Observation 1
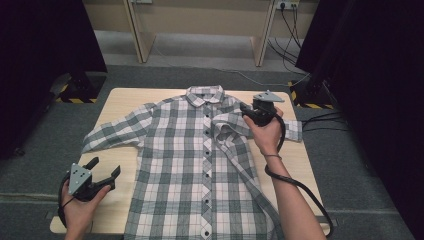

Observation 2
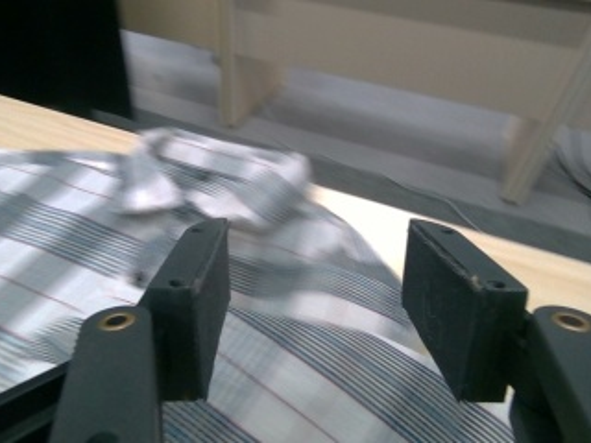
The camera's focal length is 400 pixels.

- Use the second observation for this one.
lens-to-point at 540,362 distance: 64 mm.
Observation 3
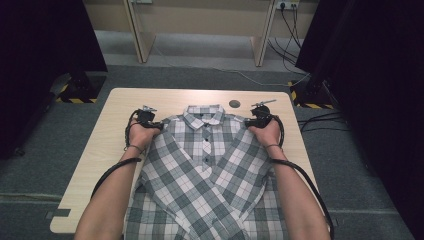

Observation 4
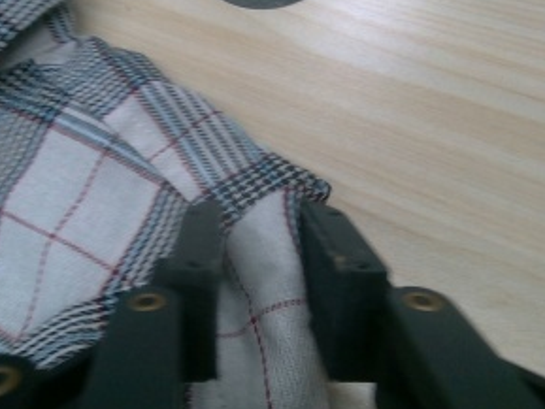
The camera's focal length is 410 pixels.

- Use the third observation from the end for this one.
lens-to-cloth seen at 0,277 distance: 262 mm.
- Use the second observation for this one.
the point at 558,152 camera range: 1862 mm.
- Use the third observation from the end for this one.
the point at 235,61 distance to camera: 1638 mm.
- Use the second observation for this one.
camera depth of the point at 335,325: 236 mm.
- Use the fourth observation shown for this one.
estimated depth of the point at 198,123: 103 mm.
